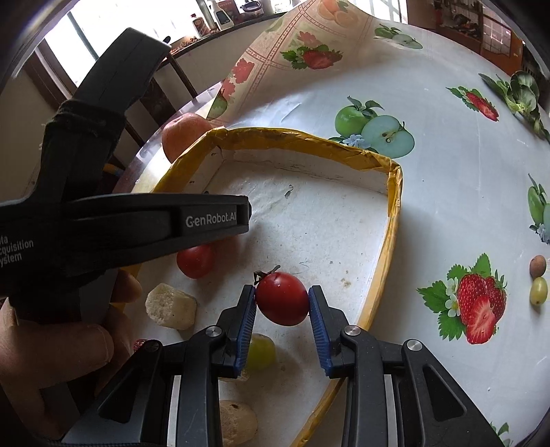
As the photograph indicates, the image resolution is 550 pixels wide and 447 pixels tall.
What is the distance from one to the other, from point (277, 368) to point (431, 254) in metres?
0.141

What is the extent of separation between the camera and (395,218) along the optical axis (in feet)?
0.366

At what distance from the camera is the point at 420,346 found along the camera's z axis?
6.3 centimetres

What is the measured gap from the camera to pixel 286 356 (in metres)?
0.127

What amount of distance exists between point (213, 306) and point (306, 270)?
0.079 metres

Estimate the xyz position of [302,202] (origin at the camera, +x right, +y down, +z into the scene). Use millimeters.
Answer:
(19, -29, 177)

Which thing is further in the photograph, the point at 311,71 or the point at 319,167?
the point at 311,71

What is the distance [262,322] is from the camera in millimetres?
142

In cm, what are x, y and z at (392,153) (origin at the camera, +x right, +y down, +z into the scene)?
(11.0, -8.2, 17.6)

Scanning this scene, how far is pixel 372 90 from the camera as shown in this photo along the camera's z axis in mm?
199

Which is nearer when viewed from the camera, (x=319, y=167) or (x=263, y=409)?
(x=263, y=409)

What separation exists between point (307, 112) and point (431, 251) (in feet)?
0.670

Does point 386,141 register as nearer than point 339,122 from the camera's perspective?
Yes

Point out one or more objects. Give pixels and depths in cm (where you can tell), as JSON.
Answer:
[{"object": "red cherry tomato", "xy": [283, 298], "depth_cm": 10.8}, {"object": "box", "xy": [309, 141], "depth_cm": 16.0}, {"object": "brown longan", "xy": [537, 266]}, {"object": "green grape", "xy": [538, 291]}]

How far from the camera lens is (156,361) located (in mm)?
58

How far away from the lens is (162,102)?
0.760 metres

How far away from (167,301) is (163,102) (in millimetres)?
1063

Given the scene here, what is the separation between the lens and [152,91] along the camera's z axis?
0.692 metres
